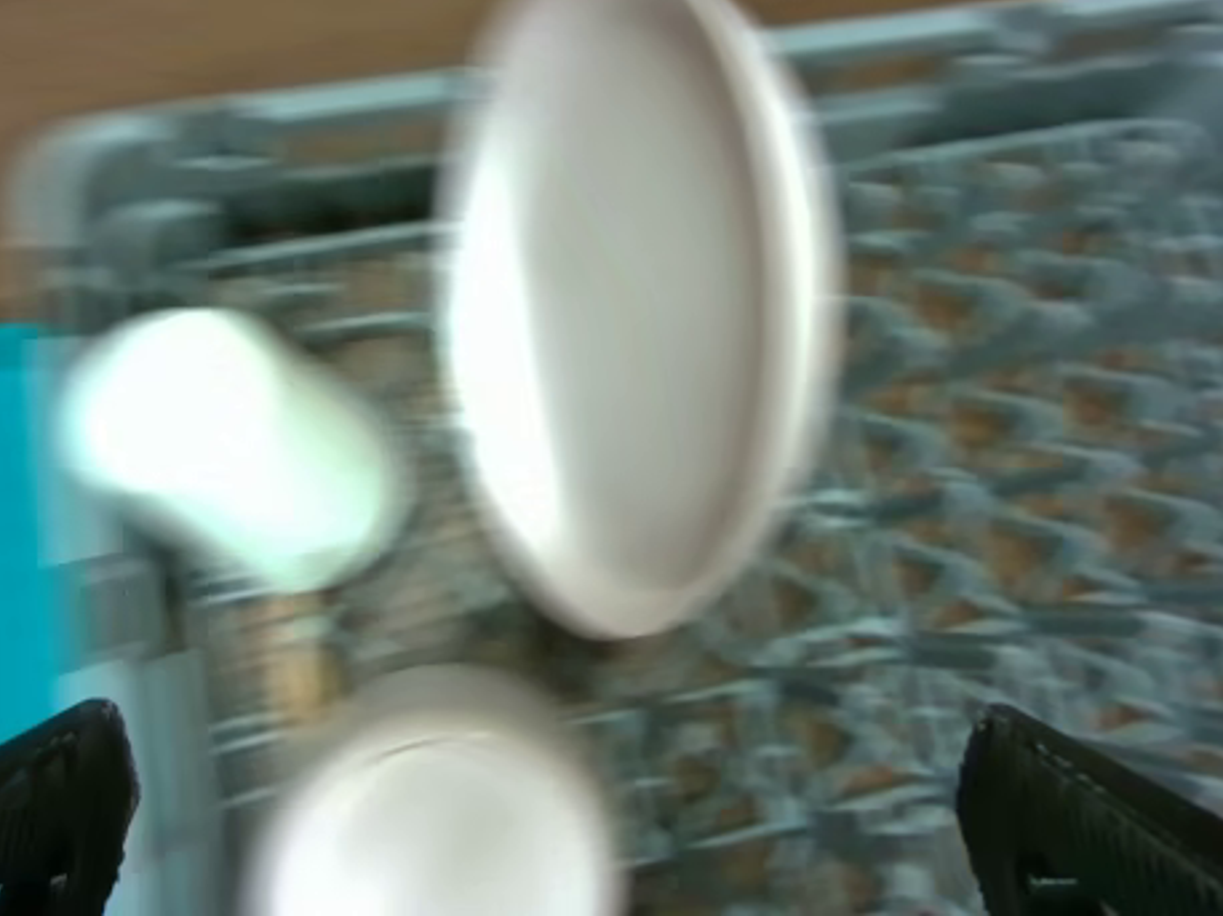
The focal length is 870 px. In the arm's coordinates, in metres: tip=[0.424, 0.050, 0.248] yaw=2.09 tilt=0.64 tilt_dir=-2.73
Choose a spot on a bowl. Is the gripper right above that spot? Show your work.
Bowl: pixel (431, 810)
Spot straight below the gripper: (493, 653)
Error right in the picture ≈ -0.018 m
Error up in the picture ≈ -0.039 m
Picture right, in the arm's axes = (cos(yaw), sin(yaw)) = (cos(2.09), sin(2.09)) = (-0.496, 0.868)
Picture up, in the arm's axes = (-sin(yaw), cos(yaw)) = (-0.868, -0.496)
Move = error right × picture right + error up × picture up = -0.018 × (-0.496, 0.868) + (-0.039) × (-0.868, -0.496) = (0.043, 0.004) m
Target = tip + move = (0.424, 0.050) + (0.043, 0.004) = (0.467, 0.054) m
Length of the move = √(0.043² + 0.004²) = 0.043 m
Lined up (within 0.02 m)? 0.043 ≥ 0.02, so no
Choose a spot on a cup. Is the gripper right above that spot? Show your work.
Cup: pixel (230, 449)
Spot straight below the gripper: (493, 653)
Error right in the picture ≈ -0.075 m
Error up in the picture ≈ 0.058 m
Picture right, in the arm's axes = (cos(yaw), sin(yaw)) = (cos(2.09), sin(2.09)) = (-0.496, 0.868)
Picture up, in the arm's axes = (-sin(yaw), cos(yaw)) = (-0.868, -0.496)
Move = error right × picture right + error up × picture up = -0.075 × (-0.496, 0.868) + 0.058 × (-0.868, -0.496) = (-0.013, -0.094) m
Target = tip + move = (0.424, 0.050) + (-0.013, -0.094) = (0.411, -0.044) m
Length of the move = √((-0.013)² + (-0.094)²) = 0.095 m
Lined up (within 0.02 m)? 0.095 ≥ 0.02, so no
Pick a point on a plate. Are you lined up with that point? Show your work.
Plate: pixel (628, 303)
Spot straight below the gripper: (493, 653)
Error right in the picture ≈ 0.033 m
Error up in the picture ≈ 0.098 m
Picture right, in the arm's axes = (cos(yaw), sin(yaw)) = (cos(2.09), sin(2.09)) = (-0.496, 0.868)
Picture up, in the arm's axes = (-sin(yaw), cos(yaw)) = (-0.868, -0.496)
Move = error right × picture right + error up × picture up = 0.033 × (-0.496, 0.868) + 0.098 × (-0.868, -0.496) = (-0.101, -0.020) m
Target = tip + move = (0.424, 0.050) + (-0.101, -0.020) = (0.323, 0.030) m
Length of the move = √((-0.101)² + (-0.020)²) = 0.103 m
Lined up (within 0.02 m)? 0.103 ≥ 0.02, so no
